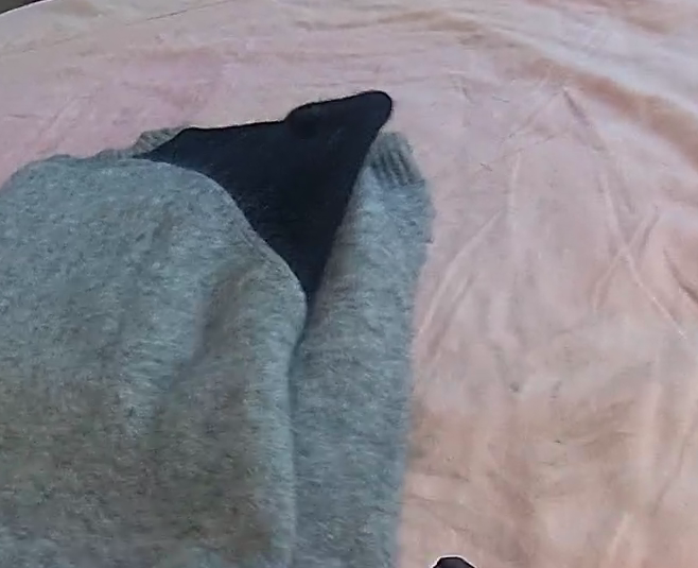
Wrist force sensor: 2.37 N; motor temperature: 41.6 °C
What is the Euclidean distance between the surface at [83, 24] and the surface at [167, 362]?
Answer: 21.6 in
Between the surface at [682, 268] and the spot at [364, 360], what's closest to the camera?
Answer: the spot at [364, 360]
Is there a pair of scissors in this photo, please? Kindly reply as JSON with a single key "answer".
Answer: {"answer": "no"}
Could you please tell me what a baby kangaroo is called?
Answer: A joey
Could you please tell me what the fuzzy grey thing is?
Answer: A knitted garment, like a sweater
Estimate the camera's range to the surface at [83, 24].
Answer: 26.2 in
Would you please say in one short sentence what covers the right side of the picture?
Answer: It is a wrinkled pink cloth.
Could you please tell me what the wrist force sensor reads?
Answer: 2.37 N
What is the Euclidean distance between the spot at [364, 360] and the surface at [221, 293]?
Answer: 1.9 in
